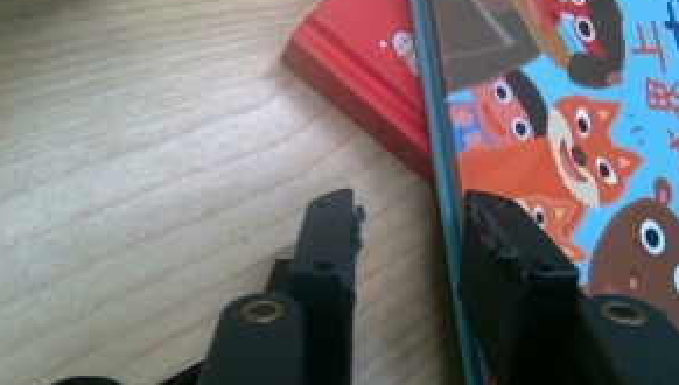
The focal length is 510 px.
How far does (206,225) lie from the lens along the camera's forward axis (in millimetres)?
109

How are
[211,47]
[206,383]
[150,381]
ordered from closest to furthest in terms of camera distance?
[206,383]
[150,381]
[211,47]

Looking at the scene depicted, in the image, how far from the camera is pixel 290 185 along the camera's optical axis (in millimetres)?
119

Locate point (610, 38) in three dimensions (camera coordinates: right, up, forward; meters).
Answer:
(0.078, 0.044, 0.145)

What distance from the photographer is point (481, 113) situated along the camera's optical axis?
0.356ft

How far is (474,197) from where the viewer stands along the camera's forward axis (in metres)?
0.096

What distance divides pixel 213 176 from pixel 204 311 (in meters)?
0.029

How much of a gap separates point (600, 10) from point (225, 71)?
108 mm

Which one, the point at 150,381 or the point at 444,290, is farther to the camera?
the point at 444,290

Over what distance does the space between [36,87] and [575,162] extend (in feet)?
0.391

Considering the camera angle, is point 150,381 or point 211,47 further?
point 211,47

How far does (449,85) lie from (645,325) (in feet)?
0.207

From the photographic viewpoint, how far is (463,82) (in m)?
0.108

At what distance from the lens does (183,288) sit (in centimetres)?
10.4

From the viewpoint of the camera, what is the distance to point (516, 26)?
124 mm

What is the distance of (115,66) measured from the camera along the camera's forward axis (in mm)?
110

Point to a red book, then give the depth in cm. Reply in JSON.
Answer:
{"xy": [360, 57], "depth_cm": 12.1}

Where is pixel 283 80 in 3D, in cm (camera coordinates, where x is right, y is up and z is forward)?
(-1.3, 2.7, 12.5)
